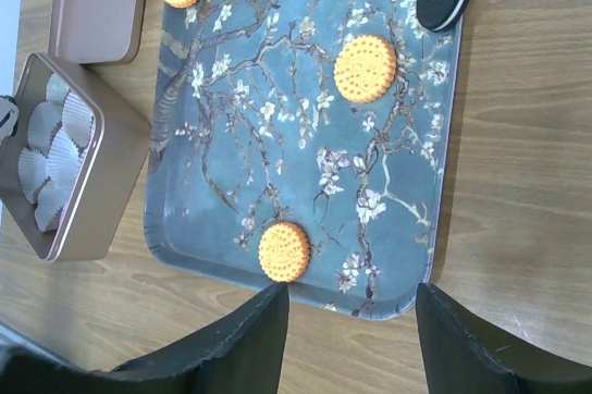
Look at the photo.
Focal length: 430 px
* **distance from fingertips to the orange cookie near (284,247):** 0.196m
